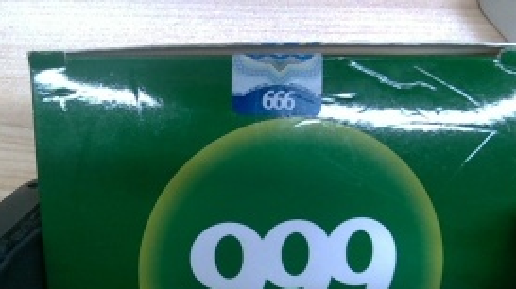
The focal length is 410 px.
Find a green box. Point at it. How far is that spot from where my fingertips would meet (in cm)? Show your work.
Where the fingertips would meet: pixel (269, 204), depth ≈ 11.2 cm
Green box: pixel (284, 182), depth ≈ 6.9 cm
Forward = object depth − fingertip depth = 6.9 − 11.2 = -4.3 cm
Right of the fingertips ≈ -0.2 cm
Down from the fingertips ≈ -0.6 cm
Total distance = √(forward² + right² + down²) = √((-4.3)² + (-0.2)² + (-0.6)²) = 4.3 cm
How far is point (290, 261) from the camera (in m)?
0.071
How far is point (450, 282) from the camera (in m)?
0.074
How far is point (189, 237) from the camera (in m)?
0.070
